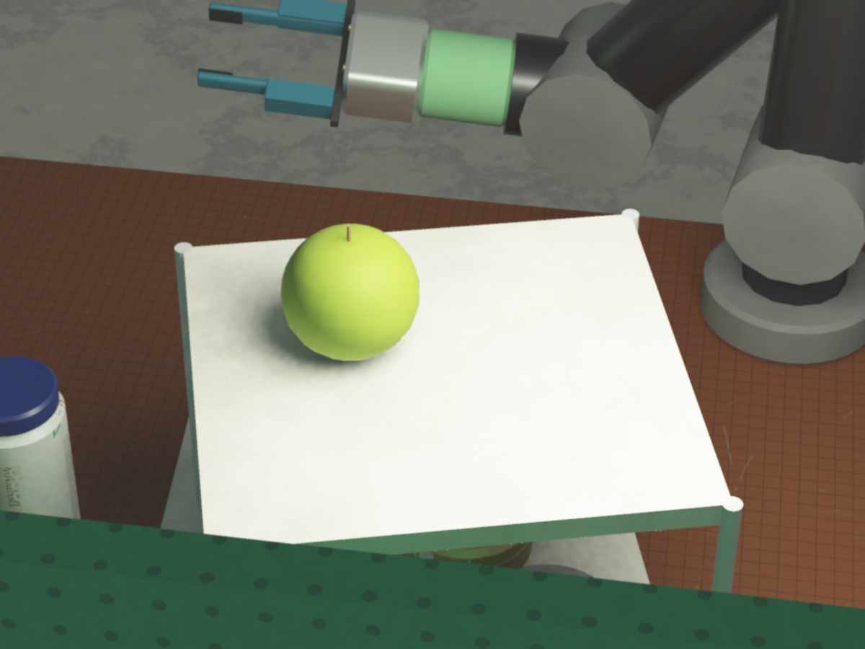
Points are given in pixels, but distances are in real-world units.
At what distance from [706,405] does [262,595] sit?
0.93m

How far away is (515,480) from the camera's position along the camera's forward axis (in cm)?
111.6

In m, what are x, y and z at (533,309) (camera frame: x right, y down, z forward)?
(0.058, -0.009, 1.229)

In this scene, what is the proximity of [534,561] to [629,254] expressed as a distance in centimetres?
21.3

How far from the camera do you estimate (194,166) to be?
3078 mm

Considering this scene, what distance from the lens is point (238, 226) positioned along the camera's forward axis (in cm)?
165.3

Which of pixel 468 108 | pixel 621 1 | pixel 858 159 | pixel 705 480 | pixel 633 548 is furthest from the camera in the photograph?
pixel 621 1

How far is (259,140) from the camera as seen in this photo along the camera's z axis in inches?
123.29

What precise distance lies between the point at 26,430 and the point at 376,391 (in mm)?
227

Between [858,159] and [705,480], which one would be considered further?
[858,159]

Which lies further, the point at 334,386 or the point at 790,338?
the point at 790,338

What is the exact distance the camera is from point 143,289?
1591 mm

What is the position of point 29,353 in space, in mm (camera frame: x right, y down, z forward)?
(-290, 21, 1532)

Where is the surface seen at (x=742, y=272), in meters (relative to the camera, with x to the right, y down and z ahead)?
(0.225, -0.038, 1.550)

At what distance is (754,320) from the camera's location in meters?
1.51

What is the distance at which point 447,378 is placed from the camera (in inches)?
46.47

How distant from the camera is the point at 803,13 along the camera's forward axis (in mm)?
1386

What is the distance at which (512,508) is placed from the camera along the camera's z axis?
110.0 cm

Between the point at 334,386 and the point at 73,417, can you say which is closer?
the point at 334,386

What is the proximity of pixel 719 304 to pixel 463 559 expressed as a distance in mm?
332

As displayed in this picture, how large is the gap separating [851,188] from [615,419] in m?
0.37

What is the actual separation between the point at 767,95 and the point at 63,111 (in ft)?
6.25

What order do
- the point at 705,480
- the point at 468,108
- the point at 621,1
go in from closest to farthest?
the point at 705,480
the point at 468,108
the point at 621,1
